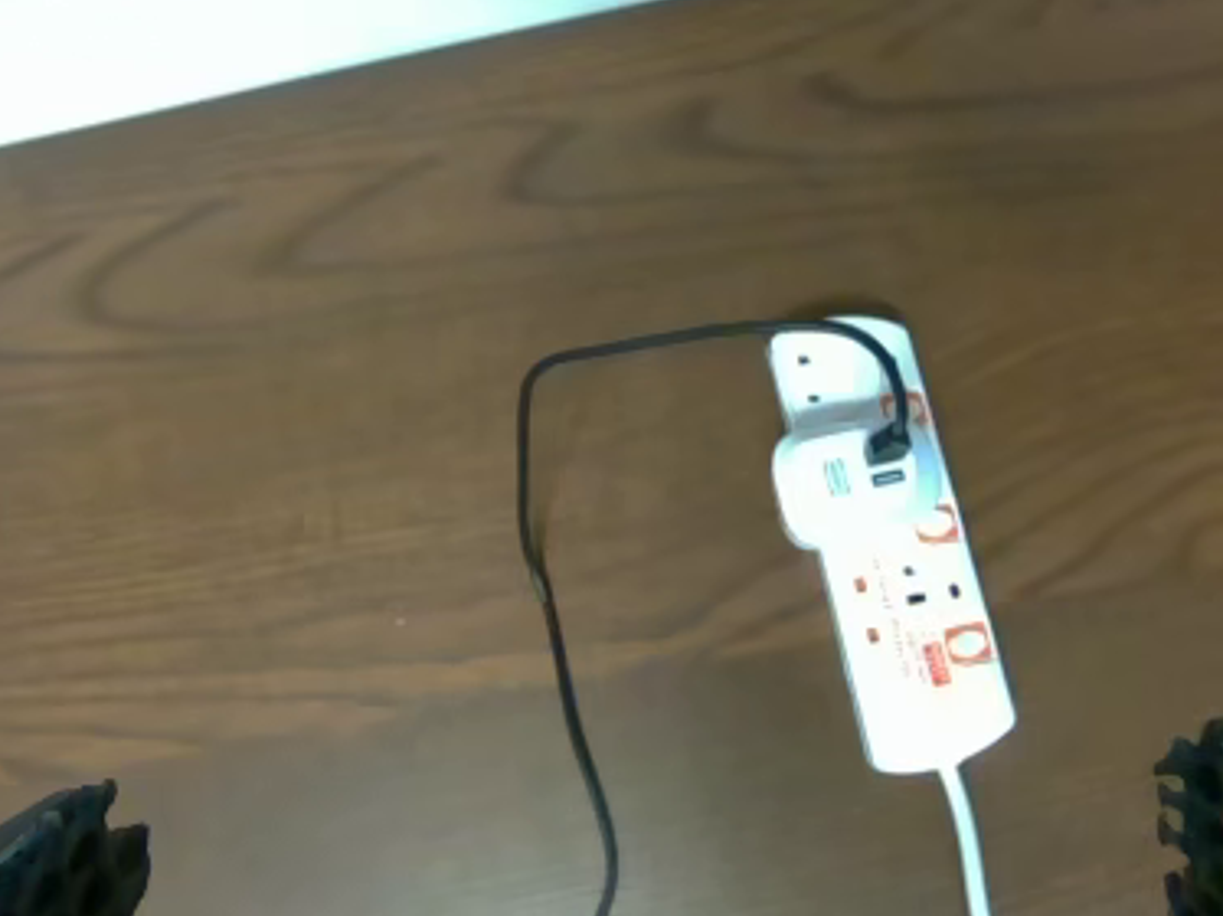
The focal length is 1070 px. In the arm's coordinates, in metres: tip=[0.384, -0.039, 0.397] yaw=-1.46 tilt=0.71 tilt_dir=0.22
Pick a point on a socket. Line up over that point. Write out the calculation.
Socket: at (910, 597)
Spot straight below the gripper: (692, 776)
Offset right in the picture ≈ 0.097 m
Offset up in the picture ≈ 0.077 m
Picture right, in the arm's axes = (cos(yaw), sin(yaw)) = (cos(-1.46), sin(-1.46)) = (0.111, -0.994)
Picture up, in the arm's axes = (-sin(yaw), cos(yaw)) = (0.994, 0.111)
Move = offset right * picture right + offset up * picture up = 0.097 * (0.111, -0.994) + 0.077 * (0.994, 0.111) = (0.087, -0.088) m
Goal = tip + move = (0.384, -0.039) + (0.087, -0.088) = (0.471, -0.127) m
Length of the move = sqrt(0.087^2 + (-0.088)^2) = 0.124 m
Lined up before moving (within 0.02 m)? 0.124 >= 0.02, so no
